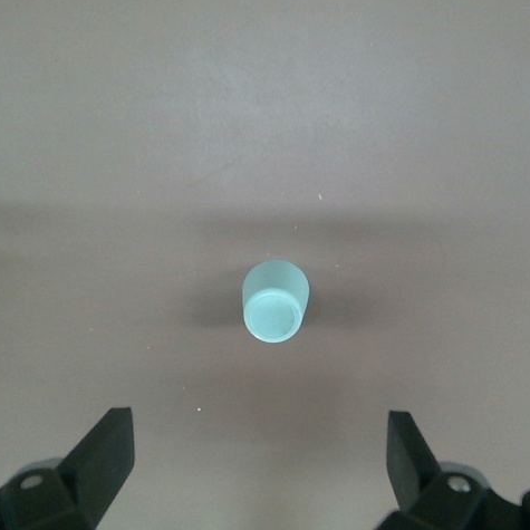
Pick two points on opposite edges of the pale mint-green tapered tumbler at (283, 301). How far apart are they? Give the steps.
Actual span: about 6.6 cm
Opposite edges: (242, 301), (307, 301)
Span in the image = 307 - 242 = 65 px
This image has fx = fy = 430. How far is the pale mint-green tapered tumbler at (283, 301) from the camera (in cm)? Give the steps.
Depth = focal length * actual span / span in the image = 430 * 6.6 / 65 = 43.7 cm
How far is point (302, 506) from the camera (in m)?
0.570
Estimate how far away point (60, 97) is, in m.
0.445
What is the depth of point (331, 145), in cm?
45.8
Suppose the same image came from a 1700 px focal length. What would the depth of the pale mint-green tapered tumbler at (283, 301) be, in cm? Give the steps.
Depth = focal length * actual span / span in the image = 1700 * 6.6 / 65 = 172.6 cm
